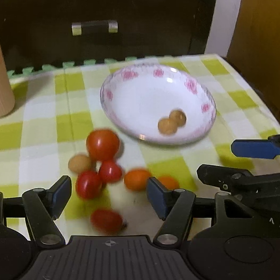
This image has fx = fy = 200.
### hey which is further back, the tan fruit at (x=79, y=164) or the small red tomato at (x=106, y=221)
The tan fruit.

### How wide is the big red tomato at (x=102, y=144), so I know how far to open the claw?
About 4.2 cm.

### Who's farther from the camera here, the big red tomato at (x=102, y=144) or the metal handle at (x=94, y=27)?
The metal handle.

